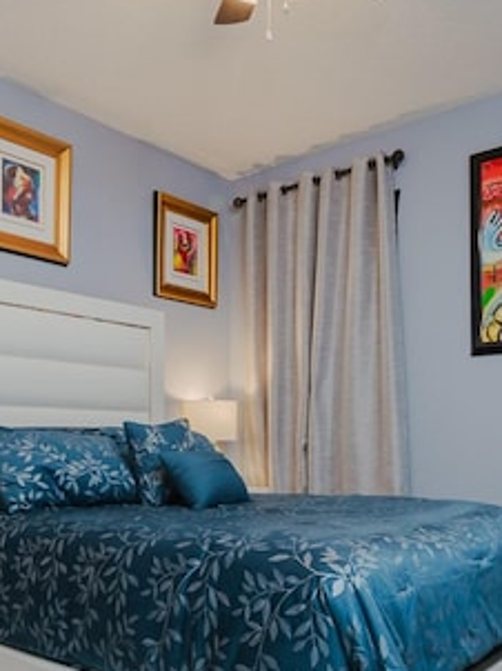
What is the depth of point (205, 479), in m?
2.527
